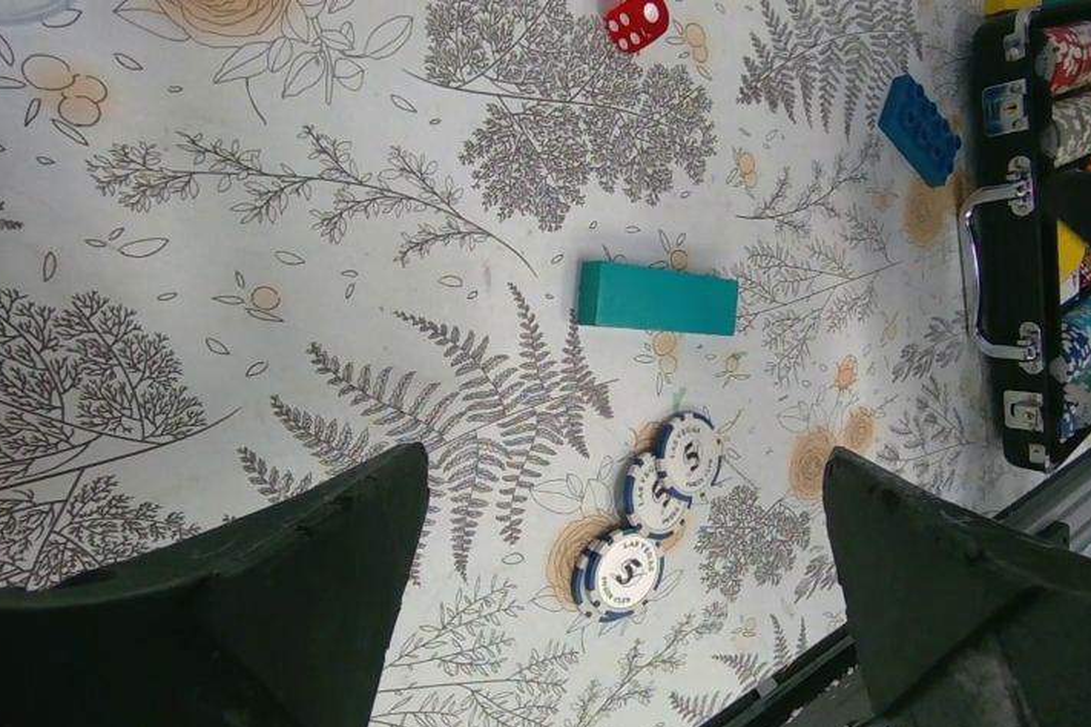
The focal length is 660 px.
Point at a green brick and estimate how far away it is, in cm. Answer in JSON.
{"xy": [637, 298], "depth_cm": 26.4}
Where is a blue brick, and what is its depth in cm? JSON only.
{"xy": [912, 123], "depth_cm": 36.0}
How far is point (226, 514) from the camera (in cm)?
19.8
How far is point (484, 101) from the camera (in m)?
0.231
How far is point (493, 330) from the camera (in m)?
0.243
